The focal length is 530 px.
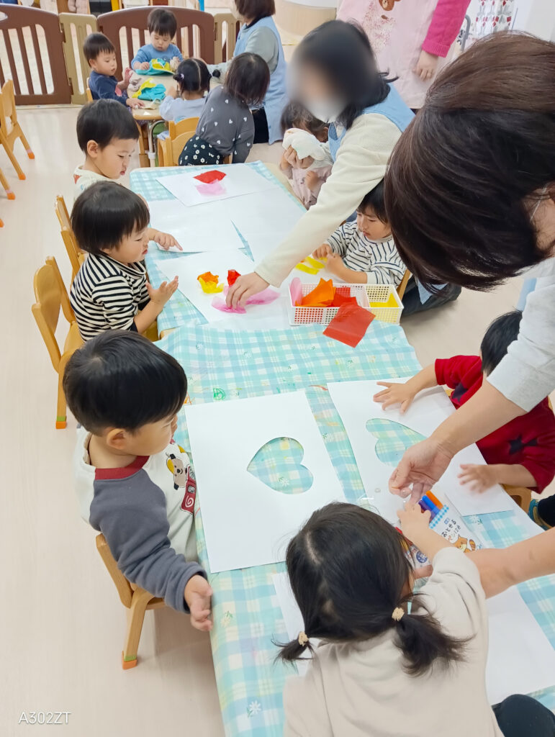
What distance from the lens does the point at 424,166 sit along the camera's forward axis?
62cm

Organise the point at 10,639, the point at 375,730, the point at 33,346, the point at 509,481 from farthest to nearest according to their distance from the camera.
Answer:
the point at 33,346
the point at 10,639
the point at 509,481
the point at 375,730

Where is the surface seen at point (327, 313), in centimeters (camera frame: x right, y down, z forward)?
(13, -15, 141)

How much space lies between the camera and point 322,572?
2.22ft

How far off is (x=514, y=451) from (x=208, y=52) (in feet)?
14.2

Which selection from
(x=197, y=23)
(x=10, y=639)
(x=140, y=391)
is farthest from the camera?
(x=197, y=23)

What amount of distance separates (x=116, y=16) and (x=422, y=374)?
4147 mm

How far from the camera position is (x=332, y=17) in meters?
3.44

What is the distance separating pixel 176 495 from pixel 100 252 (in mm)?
852

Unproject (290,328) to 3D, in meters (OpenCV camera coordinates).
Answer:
(0.03, -0.11, 1.39)

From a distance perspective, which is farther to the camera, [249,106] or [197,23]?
[197,23]

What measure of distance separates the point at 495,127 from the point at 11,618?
152 centimetres

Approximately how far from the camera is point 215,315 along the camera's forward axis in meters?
1.41

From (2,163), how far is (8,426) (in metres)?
2.40

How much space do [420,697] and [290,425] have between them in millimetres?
551

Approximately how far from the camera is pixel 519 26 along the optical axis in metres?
2.87

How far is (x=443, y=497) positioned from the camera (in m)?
1.01

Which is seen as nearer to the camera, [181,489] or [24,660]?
[181,489]

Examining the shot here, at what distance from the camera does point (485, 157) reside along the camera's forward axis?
1.88 feet

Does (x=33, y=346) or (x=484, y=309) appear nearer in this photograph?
(x=33, y=346)

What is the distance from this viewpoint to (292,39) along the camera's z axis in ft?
14.6

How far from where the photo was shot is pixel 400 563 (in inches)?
28.3

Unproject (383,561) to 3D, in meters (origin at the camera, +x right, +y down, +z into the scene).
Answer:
(0.14, 0.25, 0.69)
